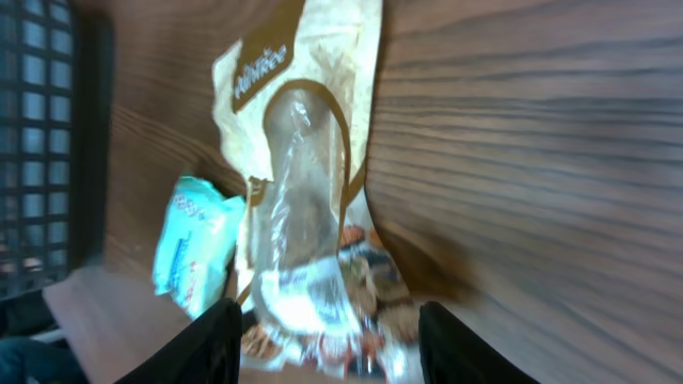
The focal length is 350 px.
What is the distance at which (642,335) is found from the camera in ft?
0.41

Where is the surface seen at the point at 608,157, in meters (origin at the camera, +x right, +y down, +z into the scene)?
(0.102, -0.013, 0.130)

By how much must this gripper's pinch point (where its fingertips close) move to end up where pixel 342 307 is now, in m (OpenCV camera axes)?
(0.002, 0.016, 0.056)

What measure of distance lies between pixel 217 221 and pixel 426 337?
207mm

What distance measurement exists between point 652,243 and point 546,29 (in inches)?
3.59

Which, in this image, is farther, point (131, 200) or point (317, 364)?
point (131, 200)

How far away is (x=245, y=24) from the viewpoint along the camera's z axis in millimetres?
255

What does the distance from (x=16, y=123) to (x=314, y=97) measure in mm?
362

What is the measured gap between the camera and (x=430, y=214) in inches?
6.88

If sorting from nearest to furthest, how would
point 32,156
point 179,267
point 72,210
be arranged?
point 179,267
point 32,156
point 72,210

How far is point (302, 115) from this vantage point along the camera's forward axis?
0.564 feet

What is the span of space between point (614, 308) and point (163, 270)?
0.30 meters

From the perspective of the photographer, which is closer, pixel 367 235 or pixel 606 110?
pixel 606 110

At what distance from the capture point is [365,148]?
7.57 inches

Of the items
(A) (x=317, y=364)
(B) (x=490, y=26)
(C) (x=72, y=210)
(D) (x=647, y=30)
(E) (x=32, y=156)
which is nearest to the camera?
(D) (x=647, y=30)

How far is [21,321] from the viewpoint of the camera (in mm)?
2811

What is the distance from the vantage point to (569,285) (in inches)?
5.50

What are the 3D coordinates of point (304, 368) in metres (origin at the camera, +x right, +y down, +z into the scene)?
(-0.023, 0.122, 0.236)

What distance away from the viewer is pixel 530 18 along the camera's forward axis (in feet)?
0.47

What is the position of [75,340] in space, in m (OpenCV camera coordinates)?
(-0.432, 0.247, 0.562)

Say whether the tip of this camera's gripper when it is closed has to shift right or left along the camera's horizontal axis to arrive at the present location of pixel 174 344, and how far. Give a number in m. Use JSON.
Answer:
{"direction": "left", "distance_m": 0.032}

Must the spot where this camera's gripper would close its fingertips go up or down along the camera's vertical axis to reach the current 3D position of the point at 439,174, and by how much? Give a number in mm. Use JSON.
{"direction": "up", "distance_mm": 43}

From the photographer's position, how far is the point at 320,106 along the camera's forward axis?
0.566 ft

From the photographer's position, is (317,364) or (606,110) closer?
(606,110)

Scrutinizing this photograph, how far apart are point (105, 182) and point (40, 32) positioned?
0.18m

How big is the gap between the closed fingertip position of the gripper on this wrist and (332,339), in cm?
6.9

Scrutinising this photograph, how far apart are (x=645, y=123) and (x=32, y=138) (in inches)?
19.54
